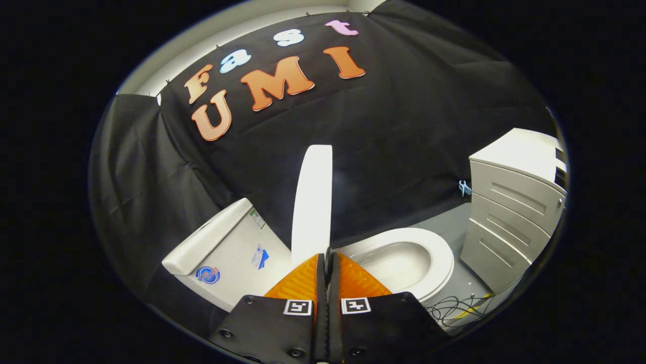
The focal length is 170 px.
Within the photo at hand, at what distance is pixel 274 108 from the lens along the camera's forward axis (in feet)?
2.646

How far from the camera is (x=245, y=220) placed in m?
0.428

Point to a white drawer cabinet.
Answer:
(509,212)

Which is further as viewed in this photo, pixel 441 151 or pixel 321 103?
pixel 441 151

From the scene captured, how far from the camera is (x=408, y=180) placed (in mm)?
1005

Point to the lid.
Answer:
(313, 202)

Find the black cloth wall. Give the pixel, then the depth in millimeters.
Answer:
[404,126], 871 millimeters

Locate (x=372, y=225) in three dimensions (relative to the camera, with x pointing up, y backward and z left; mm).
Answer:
(-301, -1138, -322)

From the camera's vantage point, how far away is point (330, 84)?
0.769 m

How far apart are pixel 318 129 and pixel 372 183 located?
50.0cm

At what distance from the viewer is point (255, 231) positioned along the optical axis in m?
0.430

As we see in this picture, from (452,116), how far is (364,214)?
104.8cm

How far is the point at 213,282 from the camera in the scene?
21.4 cm

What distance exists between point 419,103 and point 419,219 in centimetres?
93.6

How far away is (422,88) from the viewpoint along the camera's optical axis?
2.475 ft

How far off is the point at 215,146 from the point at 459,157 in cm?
171.4

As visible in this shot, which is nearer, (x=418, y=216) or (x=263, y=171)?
(x=263, y=171)

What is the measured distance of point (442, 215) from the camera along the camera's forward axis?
986mm

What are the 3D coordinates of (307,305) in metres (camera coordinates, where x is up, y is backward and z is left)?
(-0.067, -0.063, 0.010)
